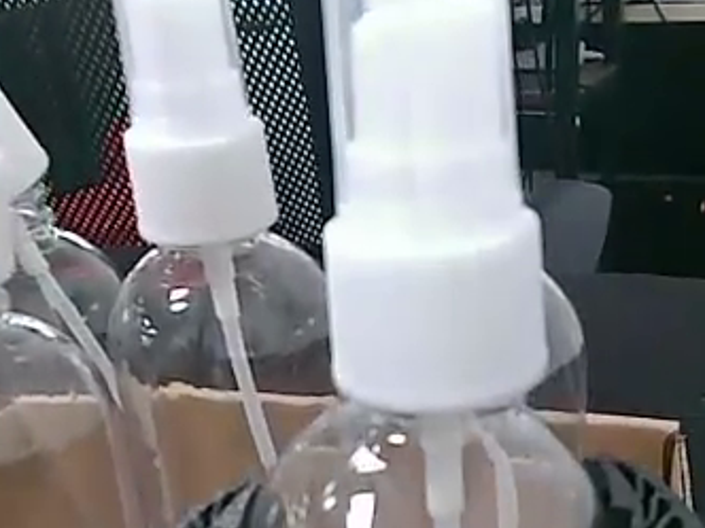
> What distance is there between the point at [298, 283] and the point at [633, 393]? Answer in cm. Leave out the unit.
16.1
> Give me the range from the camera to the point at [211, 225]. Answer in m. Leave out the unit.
0.155
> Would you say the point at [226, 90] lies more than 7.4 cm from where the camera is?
yes
